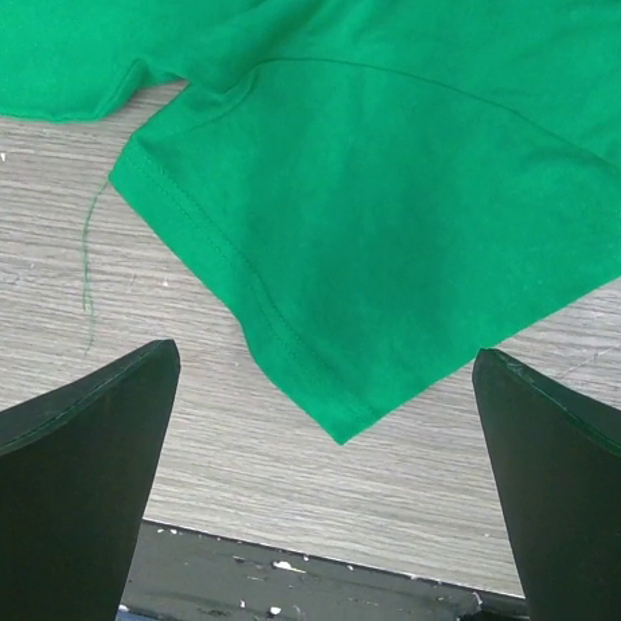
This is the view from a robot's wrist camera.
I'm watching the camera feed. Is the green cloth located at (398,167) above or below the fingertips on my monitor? above
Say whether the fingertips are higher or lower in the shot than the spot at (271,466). higher
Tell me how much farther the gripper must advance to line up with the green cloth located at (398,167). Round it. 0.09 meters
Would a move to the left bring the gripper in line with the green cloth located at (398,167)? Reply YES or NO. NO
